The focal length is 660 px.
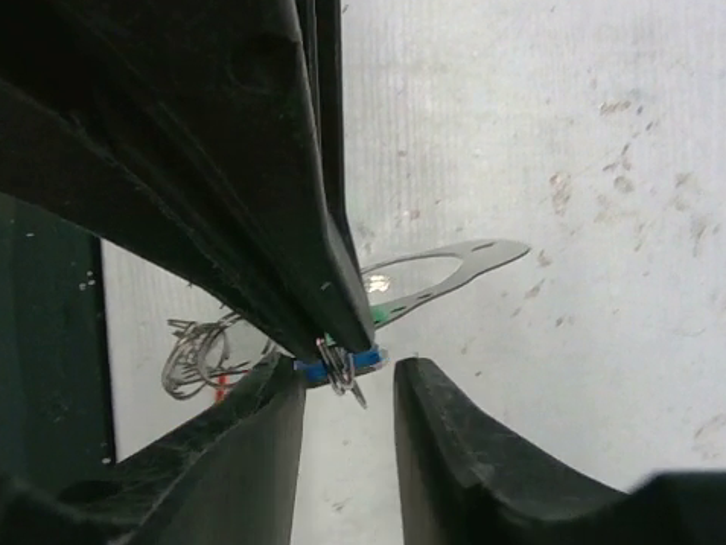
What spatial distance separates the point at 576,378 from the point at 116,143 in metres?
0.299

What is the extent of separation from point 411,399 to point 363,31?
0.814ft

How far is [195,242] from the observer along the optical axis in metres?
0.099

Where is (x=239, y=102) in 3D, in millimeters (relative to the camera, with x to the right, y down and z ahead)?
(-15, -20, 79)

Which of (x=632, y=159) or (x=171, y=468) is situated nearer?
(x=171, y=468)

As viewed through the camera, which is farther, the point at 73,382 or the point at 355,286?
the point at 73,382

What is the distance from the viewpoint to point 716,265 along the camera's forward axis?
1.113 ft

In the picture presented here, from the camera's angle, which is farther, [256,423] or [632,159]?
[632,159]

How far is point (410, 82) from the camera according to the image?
0.323 metres

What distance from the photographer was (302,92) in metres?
0.080

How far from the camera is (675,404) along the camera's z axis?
341 mm

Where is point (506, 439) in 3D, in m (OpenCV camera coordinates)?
(0.020, 0.024, 0.094)

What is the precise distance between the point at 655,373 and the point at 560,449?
0.206ft

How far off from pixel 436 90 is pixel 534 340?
13.3cm

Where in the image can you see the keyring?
[466, 256]

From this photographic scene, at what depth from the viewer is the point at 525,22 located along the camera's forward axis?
326mm

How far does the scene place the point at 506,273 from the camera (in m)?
0.331

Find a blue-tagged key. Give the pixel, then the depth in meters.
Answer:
[366, 361], 0.147 meters

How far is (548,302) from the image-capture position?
0.333 metres
